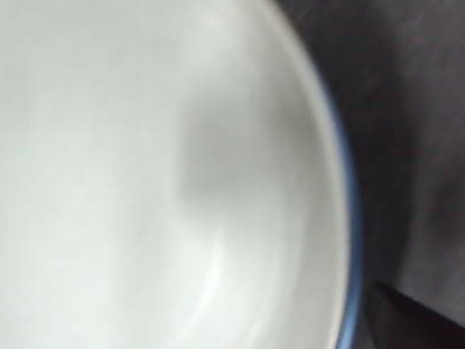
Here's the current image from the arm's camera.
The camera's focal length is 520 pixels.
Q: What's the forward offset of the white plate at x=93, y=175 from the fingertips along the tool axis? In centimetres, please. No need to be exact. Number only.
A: 8
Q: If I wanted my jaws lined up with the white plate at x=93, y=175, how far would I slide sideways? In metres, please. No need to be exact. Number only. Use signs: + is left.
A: 0.03
